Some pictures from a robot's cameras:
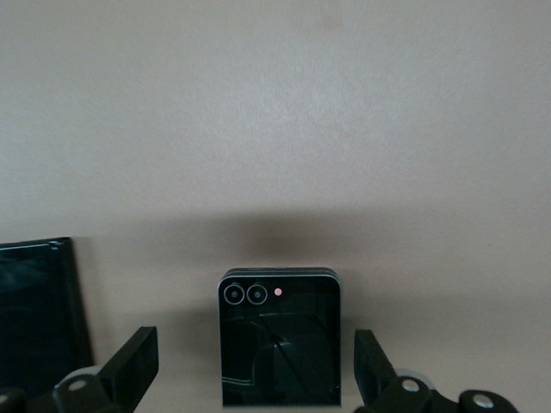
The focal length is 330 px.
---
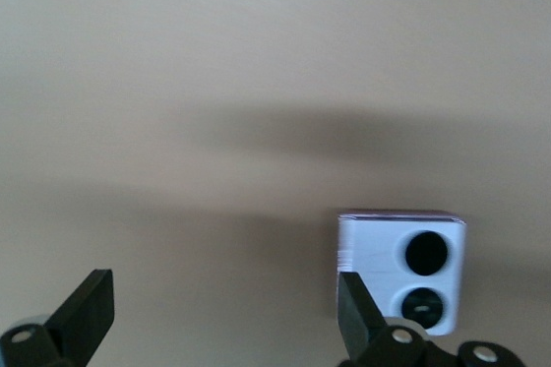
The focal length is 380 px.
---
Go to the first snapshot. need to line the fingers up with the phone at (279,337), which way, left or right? right
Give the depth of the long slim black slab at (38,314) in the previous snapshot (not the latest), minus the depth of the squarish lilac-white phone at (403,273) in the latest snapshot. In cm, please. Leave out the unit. -5.3
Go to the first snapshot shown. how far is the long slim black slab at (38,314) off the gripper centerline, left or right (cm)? left: 13.1
